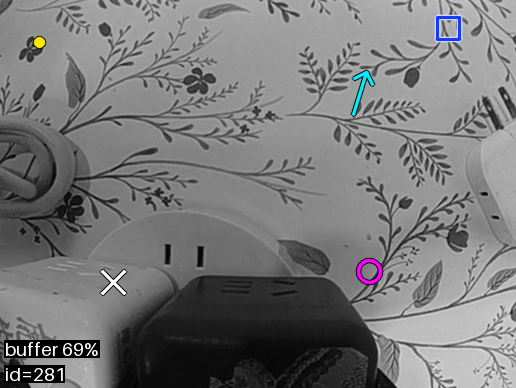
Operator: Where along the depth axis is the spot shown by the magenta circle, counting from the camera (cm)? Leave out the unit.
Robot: 16.4
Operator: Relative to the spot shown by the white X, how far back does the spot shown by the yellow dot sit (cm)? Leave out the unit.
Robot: 7.4
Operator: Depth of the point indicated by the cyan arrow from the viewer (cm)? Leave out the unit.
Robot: 16.8
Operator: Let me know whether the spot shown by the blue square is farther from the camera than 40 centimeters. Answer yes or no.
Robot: No.
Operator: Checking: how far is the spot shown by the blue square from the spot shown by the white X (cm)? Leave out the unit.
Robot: 19.1
